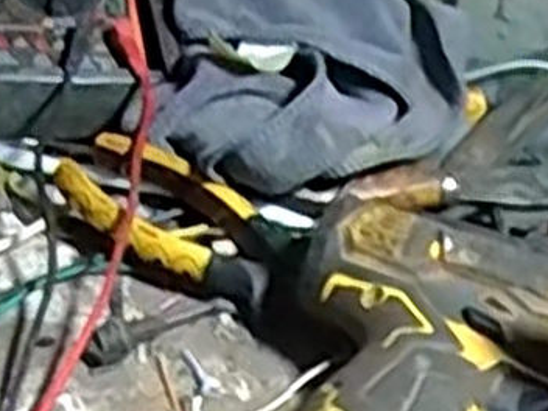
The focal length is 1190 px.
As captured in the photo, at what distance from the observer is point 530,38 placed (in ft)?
2.15

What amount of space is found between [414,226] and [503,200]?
0.360ft

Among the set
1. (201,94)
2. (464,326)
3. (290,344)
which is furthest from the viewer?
(201,94)

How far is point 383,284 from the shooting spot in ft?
1.43

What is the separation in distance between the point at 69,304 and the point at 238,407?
0.08 meters

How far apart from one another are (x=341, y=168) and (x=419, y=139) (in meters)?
0.06

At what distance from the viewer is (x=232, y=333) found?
1.585 ft

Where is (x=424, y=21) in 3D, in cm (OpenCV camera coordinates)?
(7.3, -9.0, 58.9)

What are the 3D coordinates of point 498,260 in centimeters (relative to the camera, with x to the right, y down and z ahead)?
(8.0, 1.9, 44.2)

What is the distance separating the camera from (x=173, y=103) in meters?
0.52

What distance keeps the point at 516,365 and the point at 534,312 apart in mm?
21

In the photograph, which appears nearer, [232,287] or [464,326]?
[464,326]

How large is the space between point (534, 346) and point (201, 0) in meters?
0.23

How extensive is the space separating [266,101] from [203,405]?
141 mm

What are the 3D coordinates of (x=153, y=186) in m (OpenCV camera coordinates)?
(-0.053, -0.008, 0.520)

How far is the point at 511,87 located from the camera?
0.61m

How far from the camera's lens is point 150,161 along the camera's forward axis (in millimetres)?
512

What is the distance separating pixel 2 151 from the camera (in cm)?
54.7

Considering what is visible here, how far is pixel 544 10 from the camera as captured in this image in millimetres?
649

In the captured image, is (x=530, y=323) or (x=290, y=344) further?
(x=290, y=344)

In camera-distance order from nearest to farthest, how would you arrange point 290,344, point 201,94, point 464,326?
1. point 464,326
2. point 290,344
3. point 201,94

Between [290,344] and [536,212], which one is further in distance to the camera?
[536,212]

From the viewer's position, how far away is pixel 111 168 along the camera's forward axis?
1.732ft
